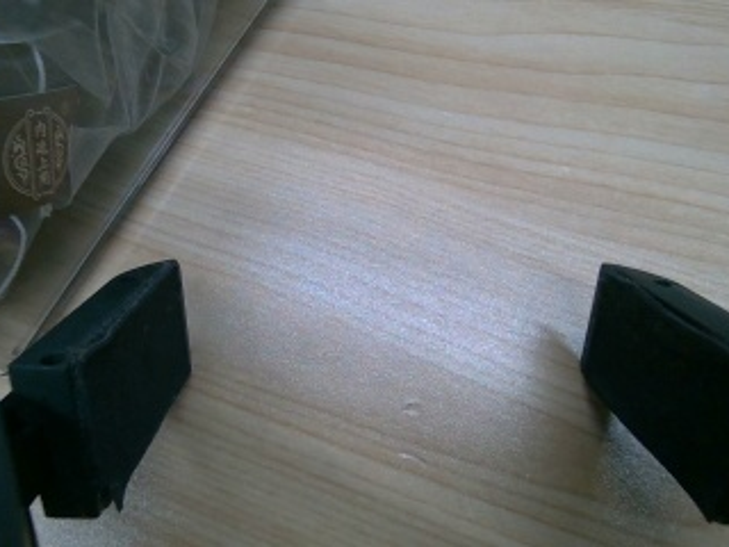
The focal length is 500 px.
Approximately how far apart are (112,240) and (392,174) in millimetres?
67

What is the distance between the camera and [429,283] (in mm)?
107

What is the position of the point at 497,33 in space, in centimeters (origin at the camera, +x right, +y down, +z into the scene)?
(3.8, -6.9, 14.3)

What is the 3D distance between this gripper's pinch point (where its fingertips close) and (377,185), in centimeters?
2.8

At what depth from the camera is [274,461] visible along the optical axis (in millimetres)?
90

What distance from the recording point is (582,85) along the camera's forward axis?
0.440 feet

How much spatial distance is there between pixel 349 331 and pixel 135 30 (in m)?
0.071

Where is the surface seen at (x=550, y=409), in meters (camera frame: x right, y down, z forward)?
(0.035, 0.026, 0.096)

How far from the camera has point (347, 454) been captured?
9.1 centimetres

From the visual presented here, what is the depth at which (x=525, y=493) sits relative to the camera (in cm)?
8.9

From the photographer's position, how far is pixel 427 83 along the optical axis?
13.3 cm

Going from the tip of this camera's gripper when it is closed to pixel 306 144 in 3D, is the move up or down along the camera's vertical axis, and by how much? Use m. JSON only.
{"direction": "up", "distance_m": 0.038}

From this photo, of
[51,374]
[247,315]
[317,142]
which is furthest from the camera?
[317,142]

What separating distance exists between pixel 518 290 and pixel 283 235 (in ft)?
0.172

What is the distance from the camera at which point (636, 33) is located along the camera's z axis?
14.4 centimetres

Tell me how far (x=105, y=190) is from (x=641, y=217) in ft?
0.409

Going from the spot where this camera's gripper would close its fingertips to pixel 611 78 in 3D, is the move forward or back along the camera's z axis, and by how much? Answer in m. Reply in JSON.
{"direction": "forward", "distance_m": 0.023}

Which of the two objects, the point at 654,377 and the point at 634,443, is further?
the point at 634,443

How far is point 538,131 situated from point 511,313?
0.169ft

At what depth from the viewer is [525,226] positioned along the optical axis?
11.4cm

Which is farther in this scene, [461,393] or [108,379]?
[461,393]

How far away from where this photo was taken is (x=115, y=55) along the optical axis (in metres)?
0.088

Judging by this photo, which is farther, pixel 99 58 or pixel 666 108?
pixel 666 108

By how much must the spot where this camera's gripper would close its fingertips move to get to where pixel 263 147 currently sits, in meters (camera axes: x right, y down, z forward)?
(-0.029, -0.038, 0.009)

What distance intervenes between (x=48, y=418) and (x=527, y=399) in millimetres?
80

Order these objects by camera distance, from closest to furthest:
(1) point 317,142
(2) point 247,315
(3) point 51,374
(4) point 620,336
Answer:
(3) point 51,374 → (4) point 620,336 → (2) point 247,315 → (1) point 317,142

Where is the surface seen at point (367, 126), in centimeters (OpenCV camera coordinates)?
(0.1, -3.7, 12.6)
